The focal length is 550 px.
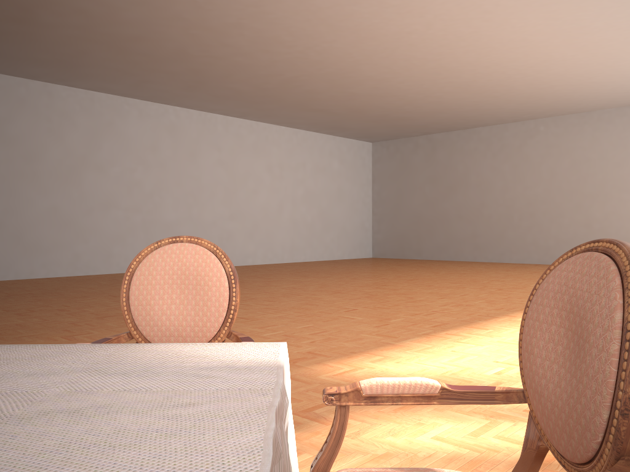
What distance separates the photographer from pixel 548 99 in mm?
12741

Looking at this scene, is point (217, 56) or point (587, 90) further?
point (587, 90)

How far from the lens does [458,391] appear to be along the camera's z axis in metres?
1.16

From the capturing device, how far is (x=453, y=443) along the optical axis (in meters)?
2.42

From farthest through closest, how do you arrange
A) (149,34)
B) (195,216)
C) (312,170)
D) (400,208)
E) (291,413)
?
1. (400,208)
2. (312,170)
3. (195,216)
4. (149,34)
5. (291,413)

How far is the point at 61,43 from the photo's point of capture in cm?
886

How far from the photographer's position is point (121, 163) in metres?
12.3

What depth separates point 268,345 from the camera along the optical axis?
1282mm

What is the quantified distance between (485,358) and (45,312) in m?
5.01

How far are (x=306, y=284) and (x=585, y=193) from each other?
8.74 metres

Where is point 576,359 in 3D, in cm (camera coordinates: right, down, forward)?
(43, 19, 90)

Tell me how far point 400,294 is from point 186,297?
256 inches

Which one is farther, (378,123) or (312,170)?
(312,170)

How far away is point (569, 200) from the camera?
14.5m

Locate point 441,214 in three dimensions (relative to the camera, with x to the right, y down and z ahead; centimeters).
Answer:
(397, -89, 1713)

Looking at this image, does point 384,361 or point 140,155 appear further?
point 140,155

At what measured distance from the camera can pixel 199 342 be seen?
1769mm

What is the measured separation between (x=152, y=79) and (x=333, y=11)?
4.87m

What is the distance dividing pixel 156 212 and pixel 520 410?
11351 mm

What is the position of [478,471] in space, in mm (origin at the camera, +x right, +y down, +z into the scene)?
(641, 897, 2141)

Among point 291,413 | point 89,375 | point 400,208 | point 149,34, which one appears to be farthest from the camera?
point 400,208

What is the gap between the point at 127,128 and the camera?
12439mm

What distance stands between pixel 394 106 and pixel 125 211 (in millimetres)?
6857
